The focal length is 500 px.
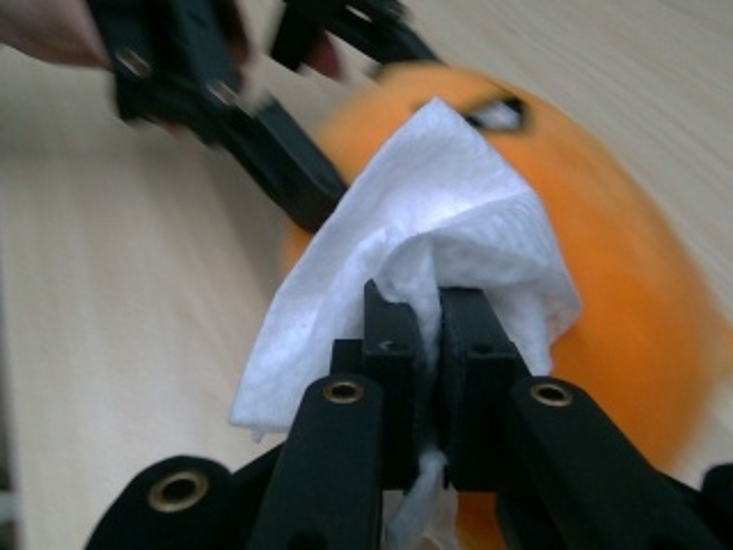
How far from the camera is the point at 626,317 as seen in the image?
0.099 meters

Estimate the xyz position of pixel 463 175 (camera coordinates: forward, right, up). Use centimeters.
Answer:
(9.9, 1.9, 2.0)

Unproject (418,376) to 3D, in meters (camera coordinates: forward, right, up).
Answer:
(0.081, 0.008, -0.016)

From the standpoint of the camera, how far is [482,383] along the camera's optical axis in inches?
2.85

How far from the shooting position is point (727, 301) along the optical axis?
0.223 meters

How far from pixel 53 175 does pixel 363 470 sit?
27.2 centimetres

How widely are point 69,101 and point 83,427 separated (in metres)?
0.209

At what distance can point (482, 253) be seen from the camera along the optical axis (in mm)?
90

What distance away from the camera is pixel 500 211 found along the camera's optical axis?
3.68 inches

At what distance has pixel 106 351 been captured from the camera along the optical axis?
0.201 m

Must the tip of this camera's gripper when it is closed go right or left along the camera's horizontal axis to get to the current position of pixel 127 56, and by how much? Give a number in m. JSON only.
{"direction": "left", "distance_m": 0.071}

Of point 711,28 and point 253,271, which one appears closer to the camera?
point 253,271

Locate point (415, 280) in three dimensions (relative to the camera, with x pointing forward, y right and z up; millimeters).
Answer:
(90, 9, -1)

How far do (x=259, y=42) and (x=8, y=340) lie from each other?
24.3 cm

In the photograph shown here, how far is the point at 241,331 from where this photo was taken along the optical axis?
208 millimetres

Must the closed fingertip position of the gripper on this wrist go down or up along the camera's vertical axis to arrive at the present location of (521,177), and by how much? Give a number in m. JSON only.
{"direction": "up", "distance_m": 0.026}

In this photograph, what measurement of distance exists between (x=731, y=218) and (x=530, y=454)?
0.260 m

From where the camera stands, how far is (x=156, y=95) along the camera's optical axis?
5.16 inches

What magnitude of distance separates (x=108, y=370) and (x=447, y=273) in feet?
0.528

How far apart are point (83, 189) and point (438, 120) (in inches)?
8.75

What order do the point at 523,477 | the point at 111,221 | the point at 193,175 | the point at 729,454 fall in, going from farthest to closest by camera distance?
the point at 193,175 → the point at 111,221 → the point at 729,454 → the point at 523,477

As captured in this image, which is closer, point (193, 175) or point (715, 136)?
point (193, 175)

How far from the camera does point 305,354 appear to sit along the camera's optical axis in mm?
92

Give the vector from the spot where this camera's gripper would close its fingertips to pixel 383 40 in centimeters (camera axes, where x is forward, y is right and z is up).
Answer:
(6.3, -0.3, 9.0)

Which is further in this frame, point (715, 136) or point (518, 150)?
point (715, 136)

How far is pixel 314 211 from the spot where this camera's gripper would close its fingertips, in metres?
0.034

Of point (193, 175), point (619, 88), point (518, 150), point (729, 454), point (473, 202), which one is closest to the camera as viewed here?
point (473, 202)
